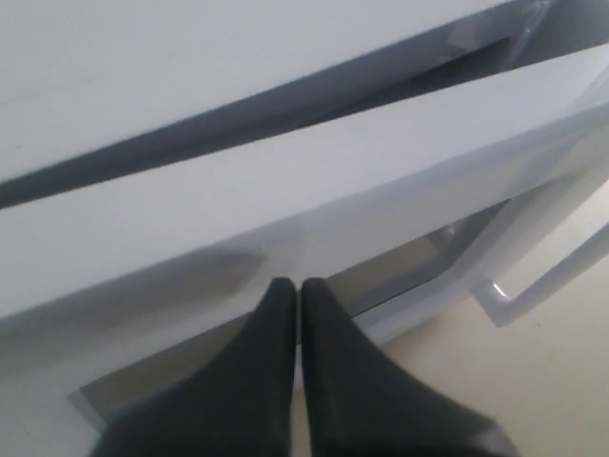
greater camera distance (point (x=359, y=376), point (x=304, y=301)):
Point (x=304, y=301)
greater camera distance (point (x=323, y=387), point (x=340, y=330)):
Point (x=340, y=330)
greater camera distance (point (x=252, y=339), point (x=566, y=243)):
Point (x=566, y=243)
